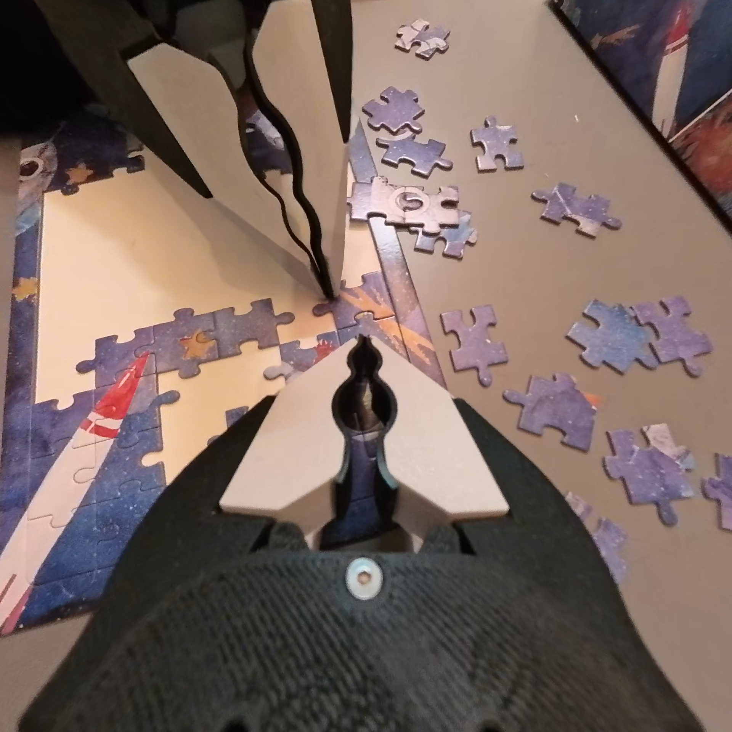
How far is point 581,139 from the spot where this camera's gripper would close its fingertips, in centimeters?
18.6

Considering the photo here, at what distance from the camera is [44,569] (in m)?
0.133

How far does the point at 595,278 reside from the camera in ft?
0.539

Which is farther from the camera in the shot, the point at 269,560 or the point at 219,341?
the point at 219,341

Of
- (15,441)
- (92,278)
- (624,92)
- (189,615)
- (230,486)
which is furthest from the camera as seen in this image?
(624,92)

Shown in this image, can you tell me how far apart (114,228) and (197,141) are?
11.3 centimetres

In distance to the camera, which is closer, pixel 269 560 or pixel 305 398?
pixel 269 560

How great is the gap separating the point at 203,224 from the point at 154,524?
6.78 inches

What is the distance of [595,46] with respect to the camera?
201mm

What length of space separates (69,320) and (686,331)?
1.048 ft

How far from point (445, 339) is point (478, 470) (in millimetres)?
94

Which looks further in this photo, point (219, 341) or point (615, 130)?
point (615, 130)

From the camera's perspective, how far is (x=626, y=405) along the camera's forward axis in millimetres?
146

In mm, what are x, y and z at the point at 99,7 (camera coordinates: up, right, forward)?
(103, -77, 88)

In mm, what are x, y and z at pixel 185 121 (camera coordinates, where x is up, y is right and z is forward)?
(84, -62, 105)

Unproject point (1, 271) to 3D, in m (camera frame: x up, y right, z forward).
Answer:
(0.053, -0.207, 0.174)

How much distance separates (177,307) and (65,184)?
11.8 cm

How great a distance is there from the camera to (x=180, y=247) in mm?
175

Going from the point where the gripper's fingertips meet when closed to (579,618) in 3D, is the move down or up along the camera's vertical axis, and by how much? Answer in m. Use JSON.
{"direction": "down", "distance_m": 0.055}

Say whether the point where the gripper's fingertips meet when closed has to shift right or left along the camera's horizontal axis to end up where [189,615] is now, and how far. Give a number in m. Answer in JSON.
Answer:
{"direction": "left", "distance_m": 0.026}

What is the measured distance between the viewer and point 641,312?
157 mm

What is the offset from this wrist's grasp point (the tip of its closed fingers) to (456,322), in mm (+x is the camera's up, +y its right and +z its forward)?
(8, 47, 6)

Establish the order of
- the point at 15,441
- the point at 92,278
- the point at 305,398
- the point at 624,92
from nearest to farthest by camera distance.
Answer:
the point at 305,398 → the point at 15,441 → the point at 92,278 → the point at 624,92

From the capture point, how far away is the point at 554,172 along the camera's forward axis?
0.600 ft

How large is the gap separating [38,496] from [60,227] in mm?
150

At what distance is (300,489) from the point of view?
0.068 meters

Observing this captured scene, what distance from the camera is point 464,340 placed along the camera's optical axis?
6.11 inches
